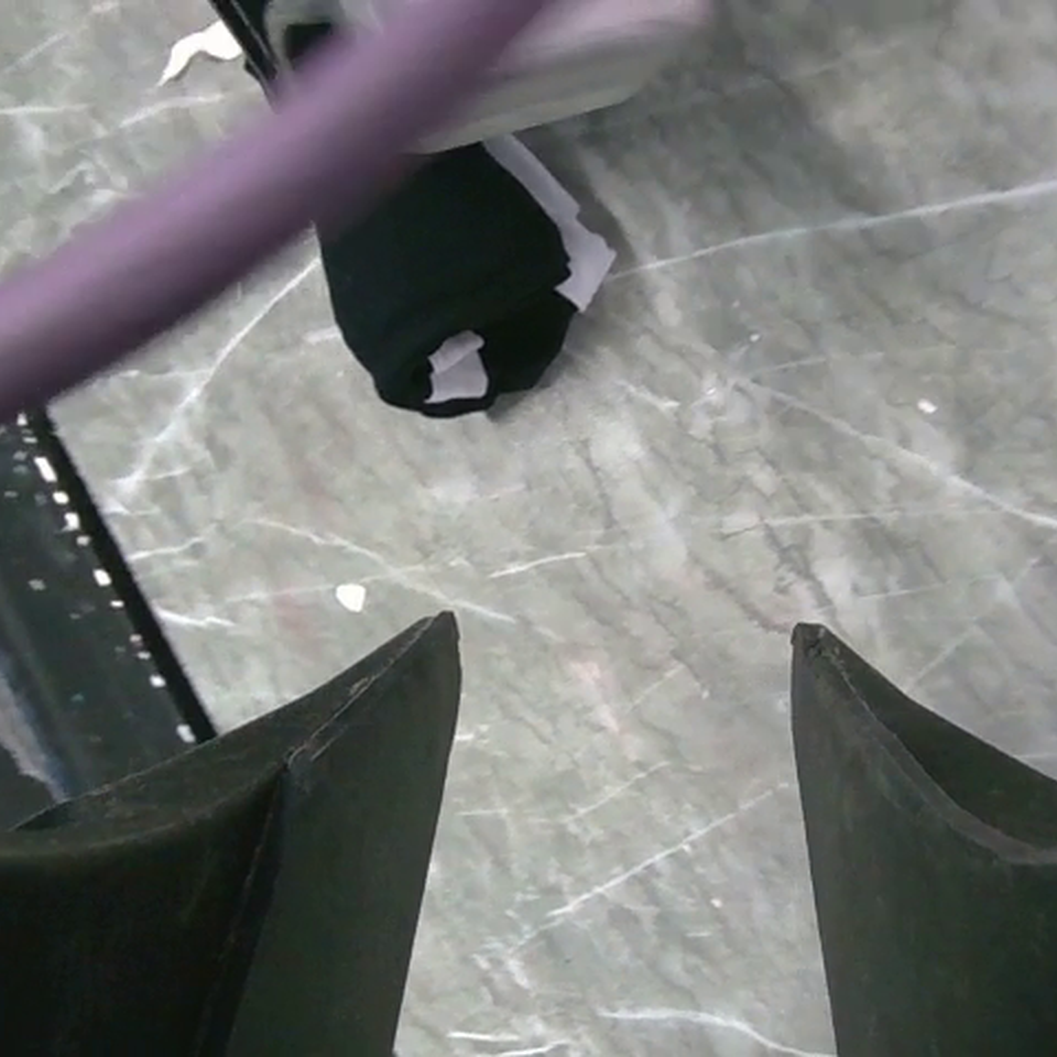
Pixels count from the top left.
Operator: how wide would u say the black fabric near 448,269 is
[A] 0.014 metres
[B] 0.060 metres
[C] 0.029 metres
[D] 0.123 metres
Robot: [B]
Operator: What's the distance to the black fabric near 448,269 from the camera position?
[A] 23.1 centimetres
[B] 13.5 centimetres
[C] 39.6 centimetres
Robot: [A]
